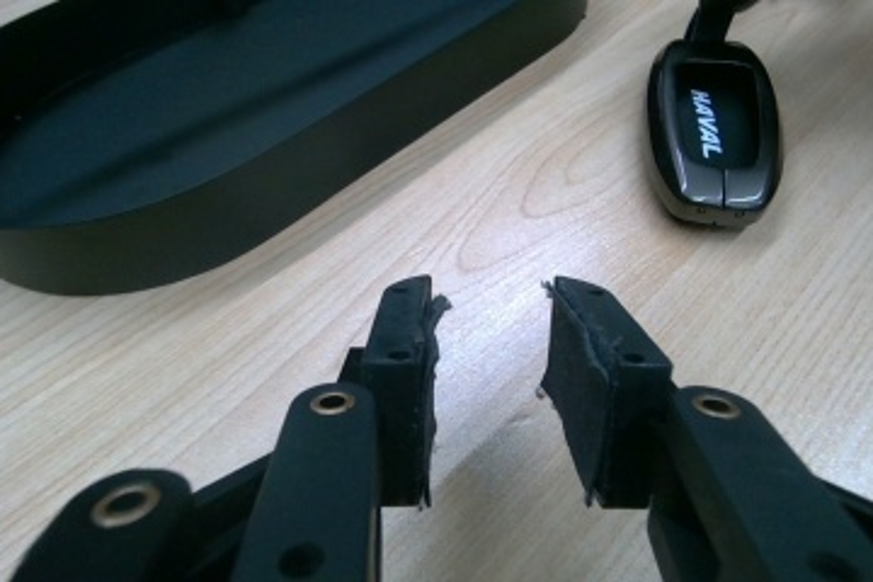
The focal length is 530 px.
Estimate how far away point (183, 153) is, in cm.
19.9
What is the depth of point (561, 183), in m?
0.177
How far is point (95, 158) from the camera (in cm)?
20.1
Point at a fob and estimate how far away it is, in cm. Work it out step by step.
Pixel: (714, 124)
Endpoints: (649, 120), (775, 109)
Apparent size = √((775 − 649)² + (120 − 109)²) = 126 px
Actual size ≈ 3.7 cm
Distance from the camera = focal length × actual size ÷ apparent size = 530 × 3.7 ÷ 126 = 15.6 cm
